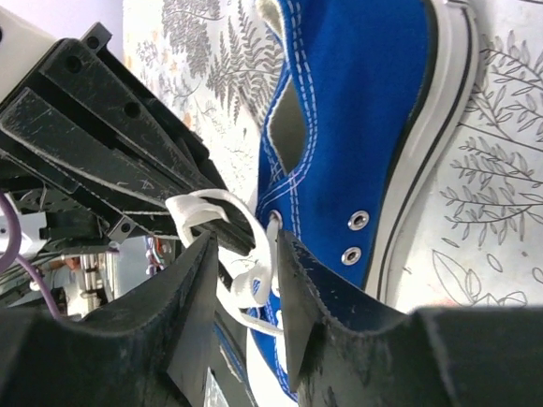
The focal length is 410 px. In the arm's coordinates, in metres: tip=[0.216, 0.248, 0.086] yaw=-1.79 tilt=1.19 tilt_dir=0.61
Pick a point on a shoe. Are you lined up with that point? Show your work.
Shoe: pixel (375, 32)
Spot straight below the gripper: (309, 225)
Offset right in the picture ≈ 0.026 m
Offset up in the picture ≈ 0.070 m
Picture right, in the arm's axes = (cos(yaw), sin(yaw)) = (cos(-1.79), sin(-1.79)) = (-0.217, -0.976)
Picture up, in the arm's axes = (-sin(yaw), cos(yaw)) = (0.976, -0.217)
Move = offset right × picture right + offset up × picture up = 0.026 × (-0.217, -0.976) + 0.070 × (0.976, -0.217) = (0.063, -0.041) m
Goal = tip + move = (0.216, 0.248) + (0.063, -0.041) = (0.279, 0.207) m
Distance to move = √(0.063² + (-0.041)²) = 0.075 m
Lined up (within 0.02 m)? 0.075 ≥ 0.02, so no
